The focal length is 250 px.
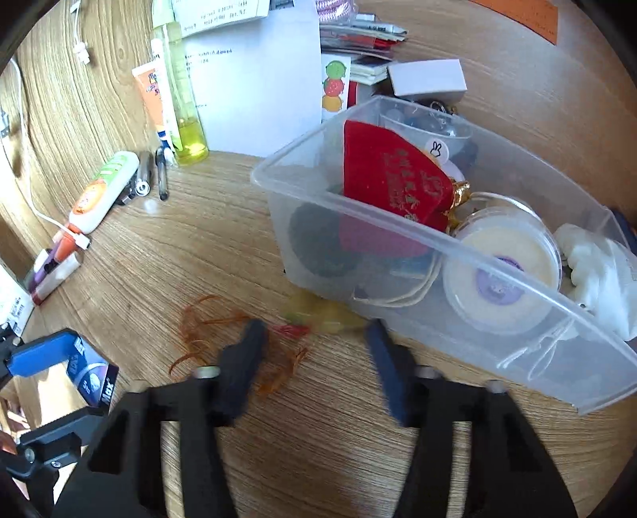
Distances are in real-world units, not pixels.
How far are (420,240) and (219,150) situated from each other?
271 mm

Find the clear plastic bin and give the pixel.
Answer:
(498,279)

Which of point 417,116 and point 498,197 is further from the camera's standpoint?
point 417,116

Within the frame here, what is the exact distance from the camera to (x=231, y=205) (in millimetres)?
191

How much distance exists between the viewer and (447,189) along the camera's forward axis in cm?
10.9

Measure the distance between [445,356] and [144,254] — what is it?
21.7 cm

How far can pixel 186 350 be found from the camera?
0.118 metres

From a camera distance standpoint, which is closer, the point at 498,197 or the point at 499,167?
the point at 498,197

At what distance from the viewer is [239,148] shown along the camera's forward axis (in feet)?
0.798

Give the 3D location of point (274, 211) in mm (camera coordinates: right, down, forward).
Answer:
(-16, -22, 99)

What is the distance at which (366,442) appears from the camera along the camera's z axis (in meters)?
0.090

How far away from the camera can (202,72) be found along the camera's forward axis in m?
0.182

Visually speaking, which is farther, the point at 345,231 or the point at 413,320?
the point at 413,320

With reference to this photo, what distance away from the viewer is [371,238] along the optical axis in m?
0.080

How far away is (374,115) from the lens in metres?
0.170

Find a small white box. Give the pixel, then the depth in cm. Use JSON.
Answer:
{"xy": [428, 77], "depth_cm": 15.6}

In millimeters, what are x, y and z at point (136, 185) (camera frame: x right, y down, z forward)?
(-187, -83, 199)

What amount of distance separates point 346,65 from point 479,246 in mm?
167

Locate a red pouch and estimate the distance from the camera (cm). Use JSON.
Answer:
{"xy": [394, 175], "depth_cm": 10.5}

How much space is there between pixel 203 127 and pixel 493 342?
329mm
